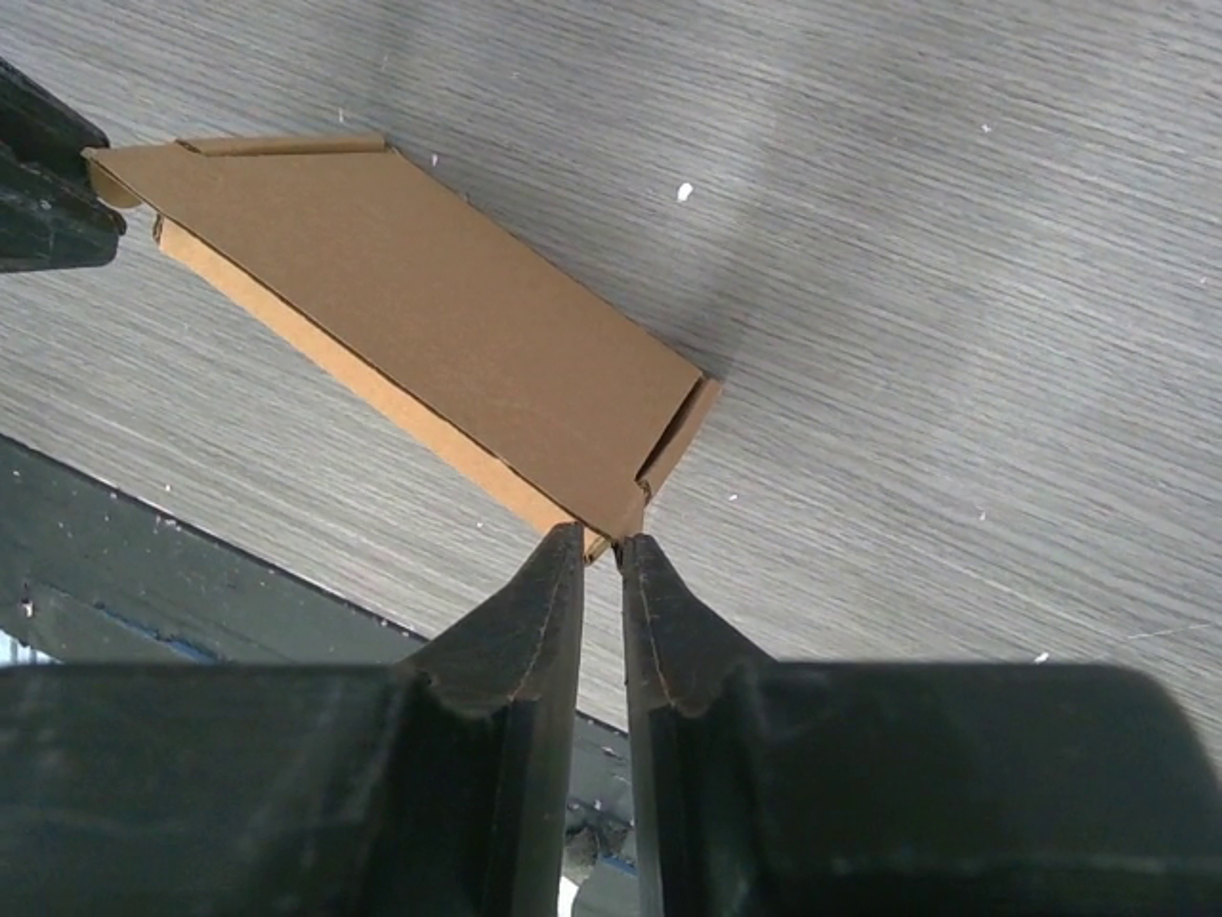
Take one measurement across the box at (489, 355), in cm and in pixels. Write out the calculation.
Actual size ≈ 13.1 cm
Edge pixels: (194, 139), (662, 481)
Size in pixels = √((662 − 194)² + (481 − 139)²) = 580 px
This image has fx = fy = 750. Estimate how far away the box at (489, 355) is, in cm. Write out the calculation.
Depth = focal length × actual size ÷ size in pixels = 750 × 13.1 ÷ 580 = 16.9 cm
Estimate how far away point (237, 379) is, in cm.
27.9
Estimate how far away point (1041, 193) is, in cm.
19.8
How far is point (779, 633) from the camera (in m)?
0.258
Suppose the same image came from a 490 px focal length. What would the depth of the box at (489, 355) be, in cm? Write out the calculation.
Depth = focal length × actual size ÷ size in pixels = 490 × 13.1 ÷ 580 = 11.1 cm
